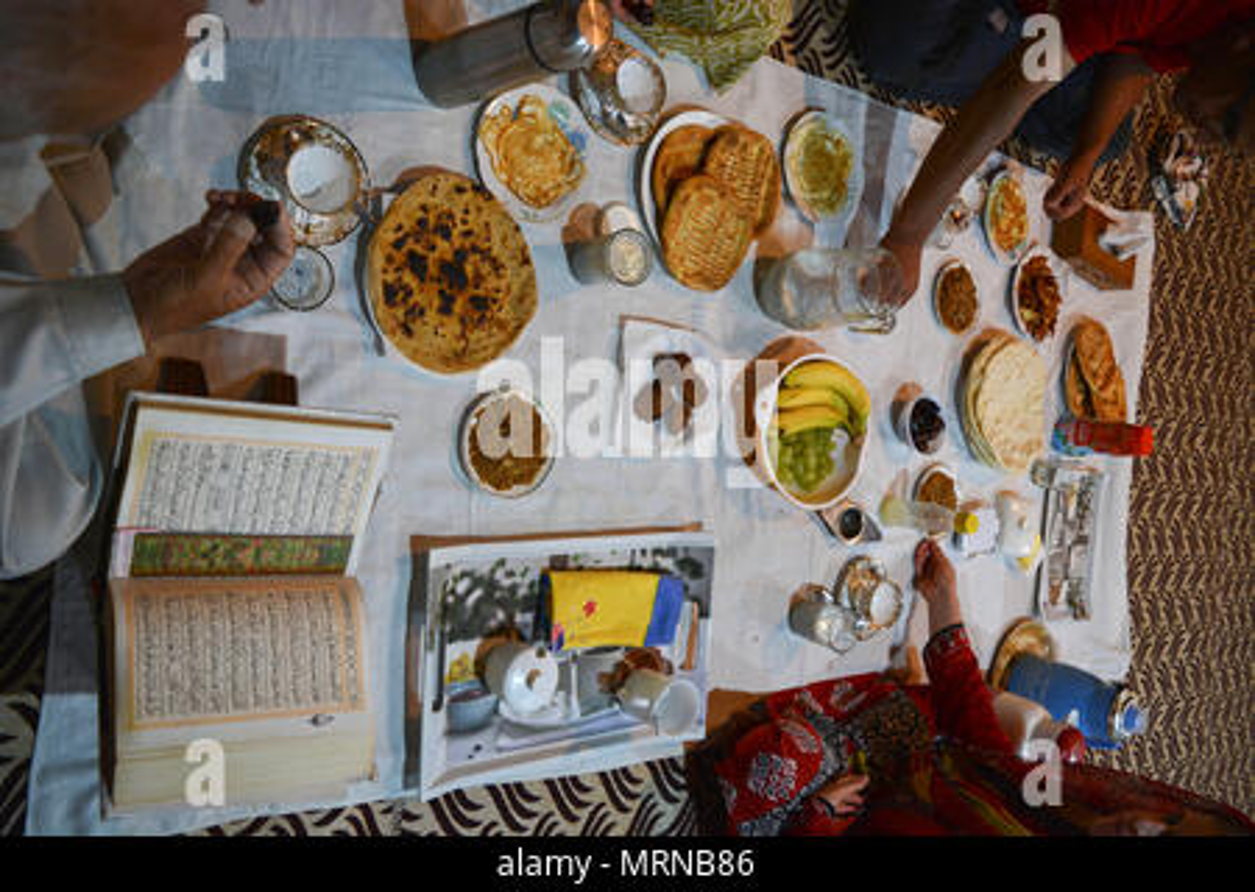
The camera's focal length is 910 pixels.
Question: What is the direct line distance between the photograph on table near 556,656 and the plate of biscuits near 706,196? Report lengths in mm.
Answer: 643 millimeters

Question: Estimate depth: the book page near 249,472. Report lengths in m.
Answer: 0.939 meters

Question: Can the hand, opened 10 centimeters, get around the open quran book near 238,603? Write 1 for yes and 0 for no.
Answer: 0

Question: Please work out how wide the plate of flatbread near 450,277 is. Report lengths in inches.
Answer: 9.2 inches

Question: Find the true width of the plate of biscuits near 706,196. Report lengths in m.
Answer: 0.246 meters

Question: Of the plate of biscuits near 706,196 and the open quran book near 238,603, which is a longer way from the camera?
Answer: the plate of biscuits

